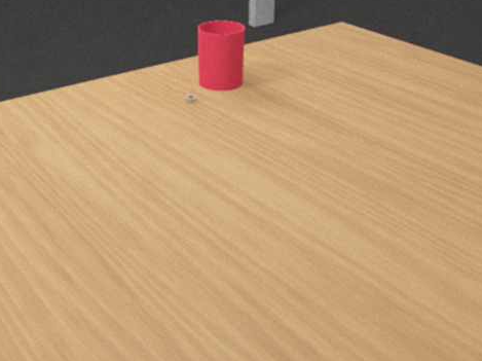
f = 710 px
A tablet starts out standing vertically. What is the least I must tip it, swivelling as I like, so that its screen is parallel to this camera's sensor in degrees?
29

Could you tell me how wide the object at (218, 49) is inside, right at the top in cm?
7

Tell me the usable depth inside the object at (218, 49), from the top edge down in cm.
10

